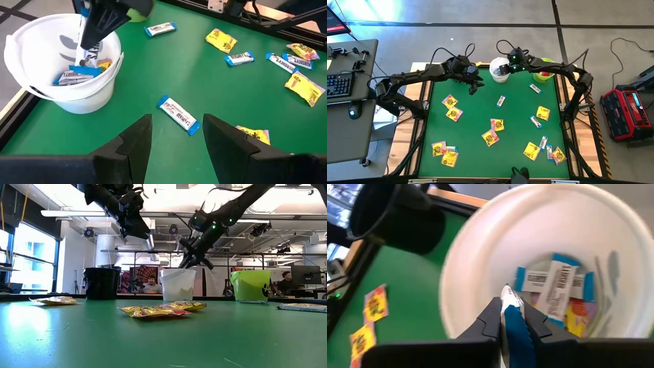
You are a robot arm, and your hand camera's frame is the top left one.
What left-right and up-down translation of the end effector aligns it with the packet at <90, 50>, leaving depth alone? Answer in centimeters.
Answer:
11.8 to the left and 3.3 up
Along the approach axis, how far is the packet at <90, 50> ahead of the jaws? Answer in centimeters. Number only.
Answer:
14.7
